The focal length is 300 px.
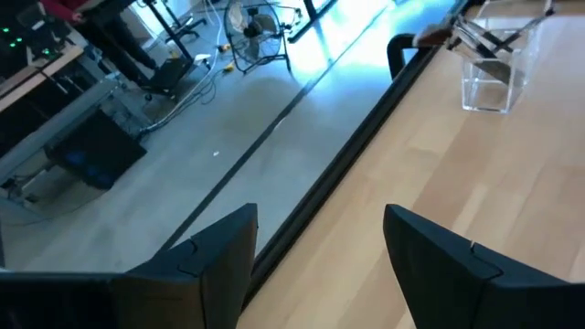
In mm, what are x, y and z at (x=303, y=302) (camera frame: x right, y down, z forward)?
(9, 146, 320)

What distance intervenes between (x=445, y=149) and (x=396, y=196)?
3.52 inches

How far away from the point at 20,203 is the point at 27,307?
3.596m

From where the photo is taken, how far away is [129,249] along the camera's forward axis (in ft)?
6.268

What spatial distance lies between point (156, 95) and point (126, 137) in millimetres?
1023

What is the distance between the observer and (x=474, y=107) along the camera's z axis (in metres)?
0.388

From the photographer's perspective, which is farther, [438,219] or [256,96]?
[256,96]

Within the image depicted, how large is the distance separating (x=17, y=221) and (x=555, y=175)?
3.722m

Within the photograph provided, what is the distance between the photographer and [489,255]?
0.067 metres

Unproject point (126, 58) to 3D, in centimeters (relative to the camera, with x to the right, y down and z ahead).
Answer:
(-175.9, -113.1, 306.1)

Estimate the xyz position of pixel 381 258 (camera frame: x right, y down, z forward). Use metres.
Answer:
(0.093, 0.097, 0.316)

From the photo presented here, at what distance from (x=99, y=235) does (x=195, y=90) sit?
1.662 metres

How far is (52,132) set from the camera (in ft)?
7.931

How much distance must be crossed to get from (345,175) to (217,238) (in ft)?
1.129

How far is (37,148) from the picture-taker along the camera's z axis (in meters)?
2.424

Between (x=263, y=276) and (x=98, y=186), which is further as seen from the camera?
(x=98, y=186)

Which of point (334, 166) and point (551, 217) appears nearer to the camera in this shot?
point (551, 217)

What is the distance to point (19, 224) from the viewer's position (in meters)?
2.745

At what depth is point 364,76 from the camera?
6.866 feet

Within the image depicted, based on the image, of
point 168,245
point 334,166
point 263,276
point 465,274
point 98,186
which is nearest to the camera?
point 465,274

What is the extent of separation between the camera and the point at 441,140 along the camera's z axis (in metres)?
0.380

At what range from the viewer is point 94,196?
8.313 feet

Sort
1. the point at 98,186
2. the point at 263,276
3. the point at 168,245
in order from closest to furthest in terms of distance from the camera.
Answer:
the point at 263,276, the point at 168,245, the point at 98,186
